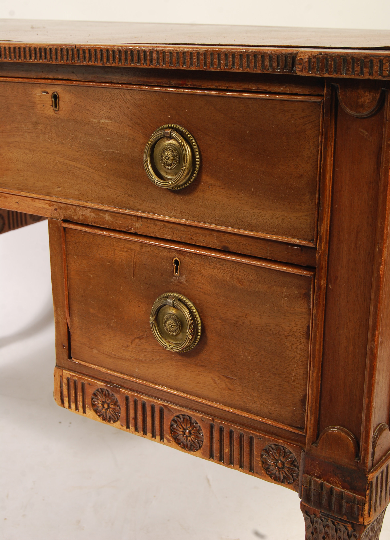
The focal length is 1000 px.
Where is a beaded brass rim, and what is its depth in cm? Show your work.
Location: (186, 156)
Opposite edges: (171, 123), (176, 189)
Apparent span = √((176 − 171)² + (189 − 123)²) = 66 px
Actual span ≈ 6.6 cm
Distance from the camera = focal length × actual span / apparent span = 1000 × 6.6 / 66 = 100.0 cm
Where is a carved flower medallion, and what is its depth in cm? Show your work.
Location: (279, 464)
Opposite edges: (265, 446), (294, 480)
Apparent span = √((294 − 265)² + (480 − 446)²) = 45 px
Actual span ≈ 4.6 cm
Distance from the camera = focal length × actual span / apparent span = 1000 × 4.6 / 45 = 102.2 cm
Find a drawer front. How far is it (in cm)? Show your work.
Location: (225, 307)
Opposite edges: (67, 273), (307, 365)
Apparent span = √((307 − 67)² + (365 − 273)²) = 257 px
Actual span ≈ 26.8 cm
Distance from the camera = focal length × actual span / apparent span = 1000 × 26.8 / 257 = 104.3 cm
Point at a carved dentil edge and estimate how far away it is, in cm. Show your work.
Location: (179, 427)
Opposite edges: (54, 380), (298, 471)
Apparent span = √((298 − 54)² + (471 − 380)²) = 260 px
Actual span ≈ 28.6 cm
Distance from the camera = focal length × actual span / apparent span = 1000 × 28.6 / 260 = 110.0 cm
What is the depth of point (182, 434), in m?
1.10
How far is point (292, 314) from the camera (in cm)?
98.5
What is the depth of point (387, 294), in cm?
94.1
